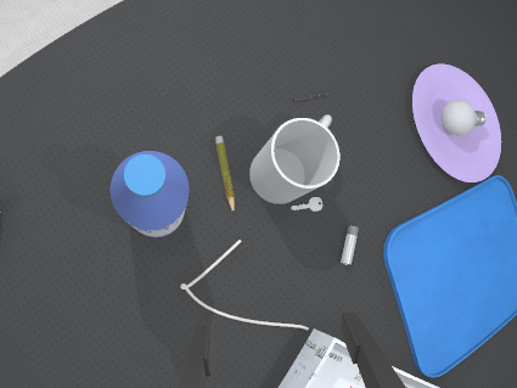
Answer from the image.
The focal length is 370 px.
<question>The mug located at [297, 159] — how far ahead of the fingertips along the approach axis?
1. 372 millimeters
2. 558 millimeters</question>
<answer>1. 372 millimeters</answer>
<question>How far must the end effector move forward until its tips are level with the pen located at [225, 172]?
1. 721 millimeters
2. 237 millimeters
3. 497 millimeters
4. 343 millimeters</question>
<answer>4. 343 millimeters</answer>
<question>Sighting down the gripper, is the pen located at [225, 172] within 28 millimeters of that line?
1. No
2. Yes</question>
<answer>1. No</answer>
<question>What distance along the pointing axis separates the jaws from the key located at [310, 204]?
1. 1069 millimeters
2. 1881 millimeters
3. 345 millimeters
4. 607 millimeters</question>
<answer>3. 345 millimeters</answer>
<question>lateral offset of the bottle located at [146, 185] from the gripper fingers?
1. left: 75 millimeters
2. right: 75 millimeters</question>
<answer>1. left: 75 millimeters</answer>
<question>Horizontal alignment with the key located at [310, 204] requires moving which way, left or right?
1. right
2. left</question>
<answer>1. right</answer>
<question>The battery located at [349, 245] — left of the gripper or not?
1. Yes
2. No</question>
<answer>2. No</answer>
